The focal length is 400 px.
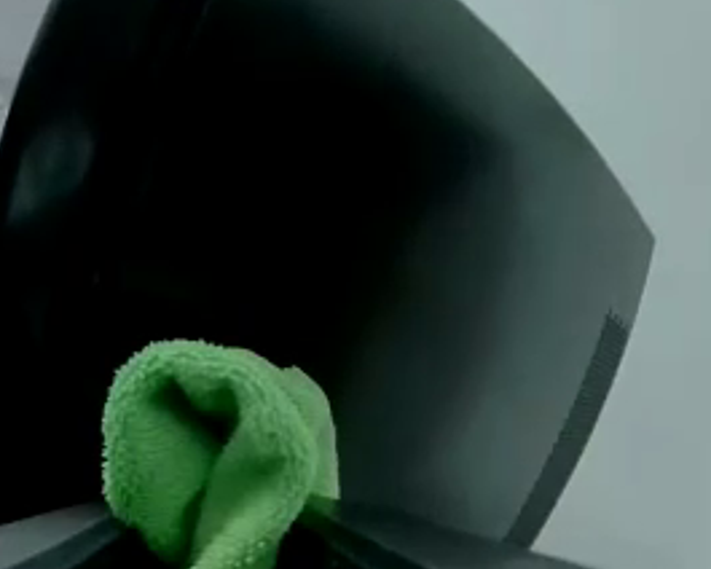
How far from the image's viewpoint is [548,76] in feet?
2.293

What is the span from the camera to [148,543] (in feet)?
0.227

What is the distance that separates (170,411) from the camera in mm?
77

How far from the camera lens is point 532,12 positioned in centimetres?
74.4

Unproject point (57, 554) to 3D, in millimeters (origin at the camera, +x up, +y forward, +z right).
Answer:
(-48, 49, -49)

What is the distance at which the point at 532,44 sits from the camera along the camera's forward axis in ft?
2.402

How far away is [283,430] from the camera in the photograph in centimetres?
7.5

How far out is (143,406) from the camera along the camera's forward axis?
0.071 m

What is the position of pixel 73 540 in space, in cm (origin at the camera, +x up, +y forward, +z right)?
(-4.9, 5.4, -4.9)

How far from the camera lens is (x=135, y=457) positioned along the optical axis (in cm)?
6.9

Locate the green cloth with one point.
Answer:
[213,489]
